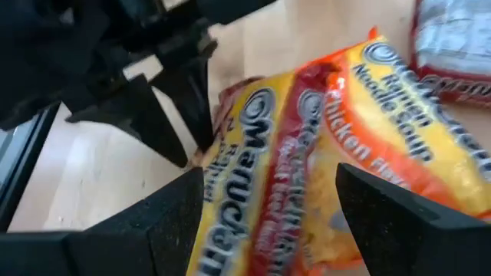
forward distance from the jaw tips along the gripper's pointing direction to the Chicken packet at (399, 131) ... 25 millimetres.
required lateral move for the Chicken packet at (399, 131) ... Right.
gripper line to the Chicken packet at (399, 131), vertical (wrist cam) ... 15 millimetres up.
